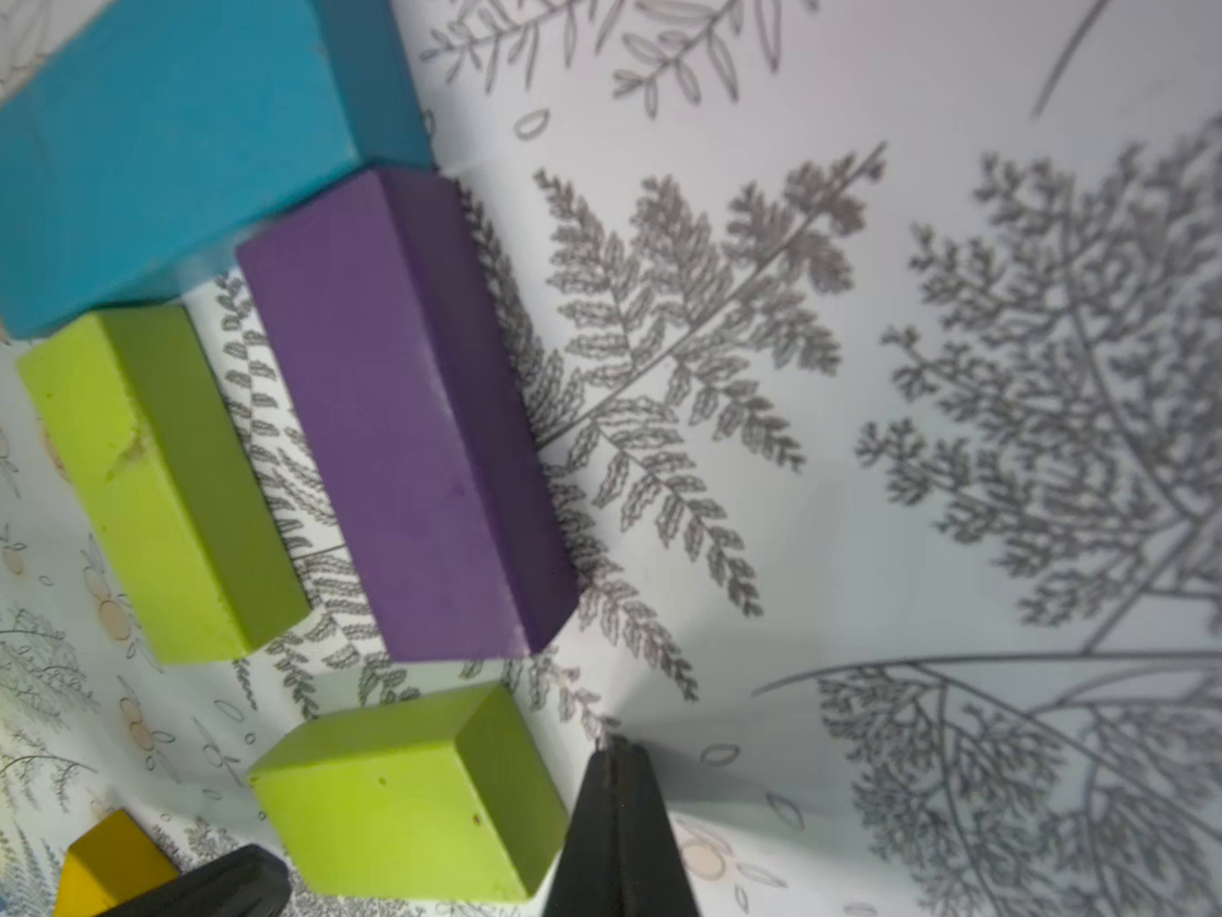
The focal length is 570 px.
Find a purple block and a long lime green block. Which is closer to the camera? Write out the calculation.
Purple block: at (361, 269), depth ~ 6.9 cm
Long lime green block: at (119, 378), depth ~ 9.4 cm
Depths: 6.9 < 9.4
Closer: purple block
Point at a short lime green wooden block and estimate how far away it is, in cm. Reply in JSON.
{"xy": [412, 805], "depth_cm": 9.8}
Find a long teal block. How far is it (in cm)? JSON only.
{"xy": [232, 89], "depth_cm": 6.9}
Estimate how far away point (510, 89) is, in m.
0.072
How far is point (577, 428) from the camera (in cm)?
8.2
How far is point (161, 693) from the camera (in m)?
0.149
